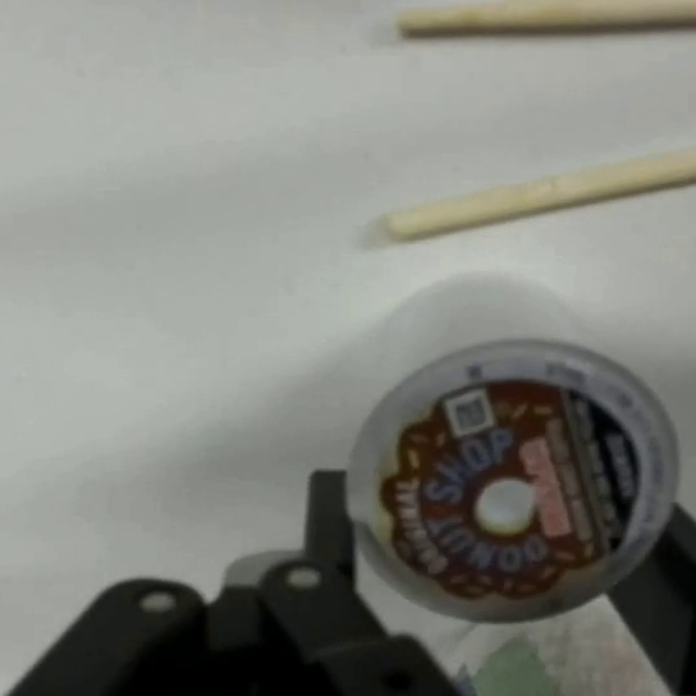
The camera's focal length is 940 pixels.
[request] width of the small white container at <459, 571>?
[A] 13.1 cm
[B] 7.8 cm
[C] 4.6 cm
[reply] C
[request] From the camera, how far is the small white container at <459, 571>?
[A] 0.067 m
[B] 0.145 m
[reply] B
